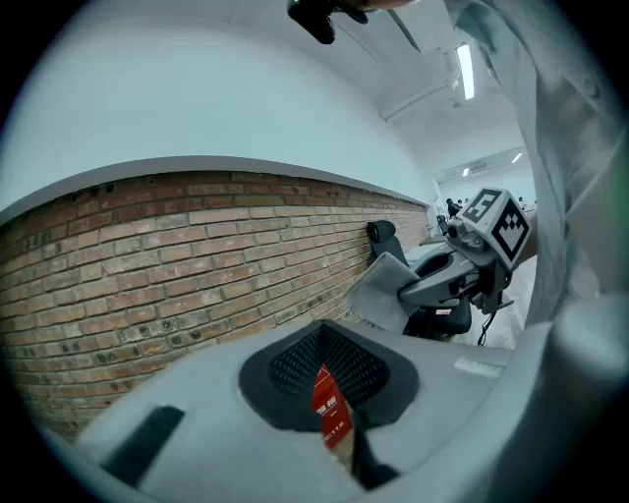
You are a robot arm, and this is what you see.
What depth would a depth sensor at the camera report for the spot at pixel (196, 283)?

Around 43.0 centimeters.

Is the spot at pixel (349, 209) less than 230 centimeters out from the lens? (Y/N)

Y.

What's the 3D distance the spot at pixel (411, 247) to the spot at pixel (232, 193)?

Around 199.3 centimeters.

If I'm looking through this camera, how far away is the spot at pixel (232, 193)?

Around 54.8 centimeters.

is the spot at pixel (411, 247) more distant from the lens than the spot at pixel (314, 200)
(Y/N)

Y.

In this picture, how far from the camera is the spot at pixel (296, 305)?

Around 66.3 centimeters.

